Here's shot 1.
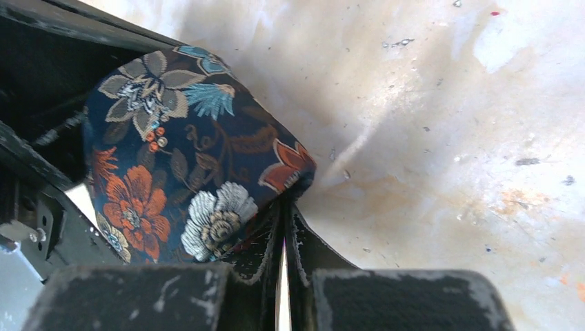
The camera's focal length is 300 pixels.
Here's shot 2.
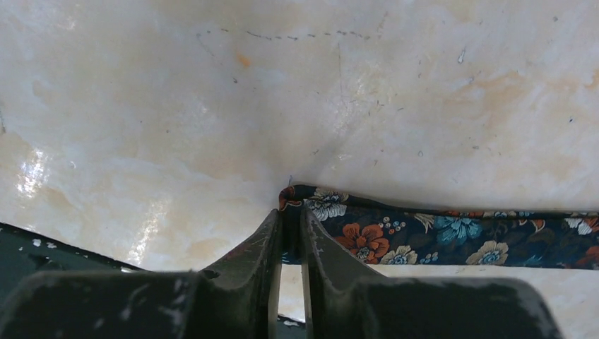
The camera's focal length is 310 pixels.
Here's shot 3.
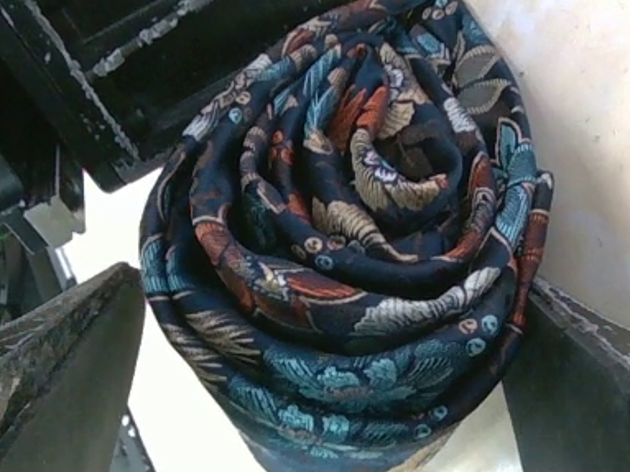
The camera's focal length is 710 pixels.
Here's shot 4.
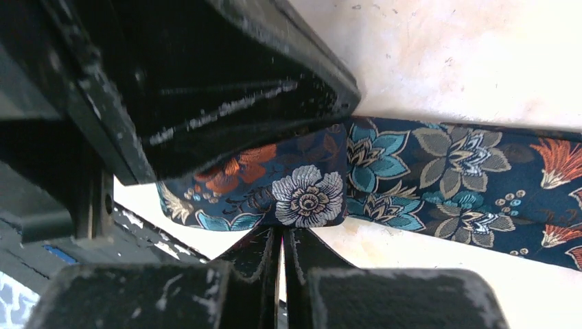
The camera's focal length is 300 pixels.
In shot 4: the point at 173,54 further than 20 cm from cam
Nope.
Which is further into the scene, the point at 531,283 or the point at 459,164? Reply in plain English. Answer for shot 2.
Of the two, the point at 531,283 and the point at 459,164, the farther is the point at 531,283.
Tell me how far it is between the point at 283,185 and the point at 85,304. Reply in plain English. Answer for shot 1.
Between the point at 283,185 and the point at 85,304, the distance is 6.4 cm.
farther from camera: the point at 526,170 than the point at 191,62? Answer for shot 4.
Yep.
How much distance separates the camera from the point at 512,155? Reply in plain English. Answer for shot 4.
The point at 512,155 lies at roughly 10.4 cm from the camera.
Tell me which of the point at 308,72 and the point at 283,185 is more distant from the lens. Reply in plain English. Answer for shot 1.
Ranking the point at 308,72 and the point at 283,185 by depth, the farther comes out as the point at 308,72.
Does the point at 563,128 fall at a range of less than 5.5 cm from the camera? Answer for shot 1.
Nope.
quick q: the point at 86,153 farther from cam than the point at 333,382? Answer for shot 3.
Yep.
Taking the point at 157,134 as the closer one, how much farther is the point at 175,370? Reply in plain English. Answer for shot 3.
The depth offset of the point at 175,370 relative to the point at 157,134 is 11.8 cm.
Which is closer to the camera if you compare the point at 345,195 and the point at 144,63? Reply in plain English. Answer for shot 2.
Between the point at 345,195 and the point at 144,63, the lens is nearest to the point at 144,63.
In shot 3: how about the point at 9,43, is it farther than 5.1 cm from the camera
Yep.
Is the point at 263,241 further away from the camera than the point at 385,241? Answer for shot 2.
Nope.
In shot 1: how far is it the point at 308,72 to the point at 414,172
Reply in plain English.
The distance from the point at 308,72 to the point at 414,172 is 6.2 cm.
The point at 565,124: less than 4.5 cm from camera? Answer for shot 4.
Nope.
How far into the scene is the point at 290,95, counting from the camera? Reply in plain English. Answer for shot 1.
The point at 290,95 appears at a camera distance of 13.6 cm.
